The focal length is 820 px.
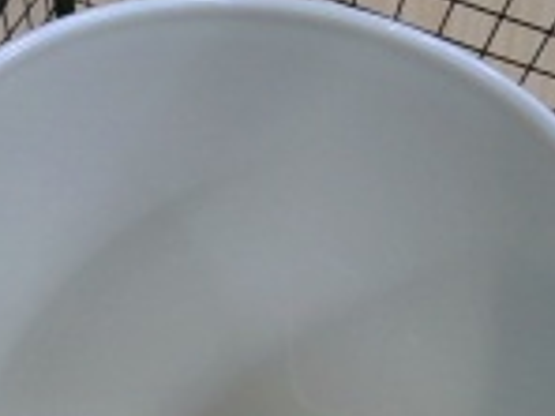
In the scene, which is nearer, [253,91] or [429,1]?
[253,91]

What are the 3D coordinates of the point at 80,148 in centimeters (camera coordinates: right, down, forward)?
(-2.2, -0.7, 9.1)

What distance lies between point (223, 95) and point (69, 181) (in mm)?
20

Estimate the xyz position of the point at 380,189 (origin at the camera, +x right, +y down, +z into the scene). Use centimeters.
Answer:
(1.2, -0.2, 9.7)

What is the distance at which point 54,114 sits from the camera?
8.5cm

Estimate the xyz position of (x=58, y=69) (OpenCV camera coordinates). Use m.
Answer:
(-0.023, -0.014, 0.083)

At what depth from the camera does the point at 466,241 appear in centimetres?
9.1

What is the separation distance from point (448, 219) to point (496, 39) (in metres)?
0.282

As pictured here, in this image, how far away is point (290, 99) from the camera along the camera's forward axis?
3.71 inches

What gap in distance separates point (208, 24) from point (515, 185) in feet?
0.116

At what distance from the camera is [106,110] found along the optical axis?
0.090 meters

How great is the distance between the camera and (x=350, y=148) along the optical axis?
96 millimetres

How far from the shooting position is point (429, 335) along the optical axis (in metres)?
0.100

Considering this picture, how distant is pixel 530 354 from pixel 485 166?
0.019 m

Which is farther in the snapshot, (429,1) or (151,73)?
(429,1)

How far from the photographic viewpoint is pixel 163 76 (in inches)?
3.56

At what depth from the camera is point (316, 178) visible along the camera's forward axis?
0.101 meters

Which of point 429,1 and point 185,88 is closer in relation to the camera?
point 185,88

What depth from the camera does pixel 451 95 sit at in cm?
8.6
